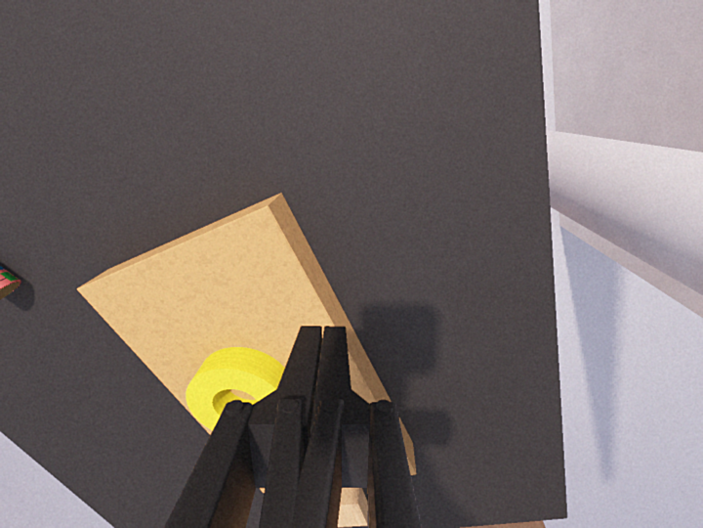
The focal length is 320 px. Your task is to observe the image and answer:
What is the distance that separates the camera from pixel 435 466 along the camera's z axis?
0.293 meters

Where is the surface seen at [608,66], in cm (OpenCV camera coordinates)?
(43.1, -33.0, 52.9)

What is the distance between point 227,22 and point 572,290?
42.06 inches

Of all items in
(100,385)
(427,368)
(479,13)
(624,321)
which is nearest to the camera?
(479,13)

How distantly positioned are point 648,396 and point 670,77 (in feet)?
3.726

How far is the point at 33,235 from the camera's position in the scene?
0.211 m

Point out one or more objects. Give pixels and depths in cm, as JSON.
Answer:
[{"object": "block", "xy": [352, 507], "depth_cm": 29.8}, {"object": "box", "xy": [227, 300], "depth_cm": 19.0}]

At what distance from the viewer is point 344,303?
0.718 feet

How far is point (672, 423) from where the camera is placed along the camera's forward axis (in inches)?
44.82

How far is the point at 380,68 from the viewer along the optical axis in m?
0.155

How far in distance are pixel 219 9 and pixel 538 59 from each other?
0.153 metres

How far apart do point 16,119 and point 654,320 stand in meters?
1.371

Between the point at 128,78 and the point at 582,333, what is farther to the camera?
the point at 582,333

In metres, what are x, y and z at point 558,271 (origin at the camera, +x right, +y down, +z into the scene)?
(0.593, 0.021, 0.902)

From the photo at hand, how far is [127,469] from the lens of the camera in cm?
33.0

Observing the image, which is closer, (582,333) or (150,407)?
(150,407)

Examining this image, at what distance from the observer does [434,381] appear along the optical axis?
9.68 inches

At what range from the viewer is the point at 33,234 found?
21.0 centimetres
